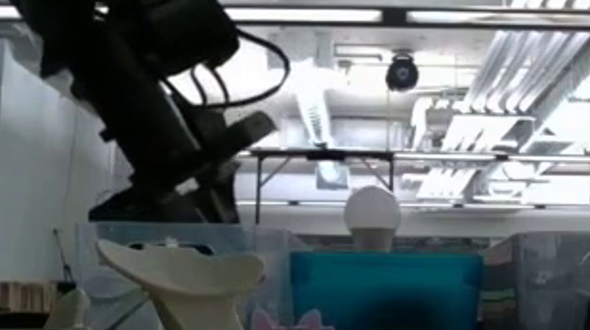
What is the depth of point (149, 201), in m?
0.53
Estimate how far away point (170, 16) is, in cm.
50.7
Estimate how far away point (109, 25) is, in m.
0.52
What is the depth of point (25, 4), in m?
0.48
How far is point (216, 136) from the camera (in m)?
0.48
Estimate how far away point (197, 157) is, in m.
0.51
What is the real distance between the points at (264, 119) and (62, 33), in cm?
17.9
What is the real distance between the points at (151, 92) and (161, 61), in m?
0.04
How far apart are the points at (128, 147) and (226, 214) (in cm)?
9.3
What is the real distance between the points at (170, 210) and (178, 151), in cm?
5.5
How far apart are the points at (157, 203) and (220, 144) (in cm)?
9.4
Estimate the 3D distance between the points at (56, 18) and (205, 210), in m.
0.18
